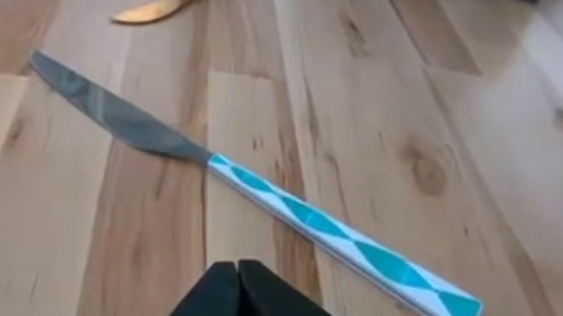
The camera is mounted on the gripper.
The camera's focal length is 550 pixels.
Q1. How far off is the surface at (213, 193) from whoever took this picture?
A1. 231 millimetres

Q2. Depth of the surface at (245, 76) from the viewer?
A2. 302 millimetres

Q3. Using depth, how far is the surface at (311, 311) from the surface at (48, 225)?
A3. 146 millimetres

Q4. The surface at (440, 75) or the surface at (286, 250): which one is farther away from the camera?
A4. the surface at (440, 75)

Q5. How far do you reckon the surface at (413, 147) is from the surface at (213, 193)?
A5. 116 millimetres

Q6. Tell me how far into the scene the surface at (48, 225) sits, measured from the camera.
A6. 195 millimetres

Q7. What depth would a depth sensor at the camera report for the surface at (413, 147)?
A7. 295 millimetres

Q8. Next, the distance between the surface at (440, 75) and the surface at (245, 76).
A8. 129 millimetres

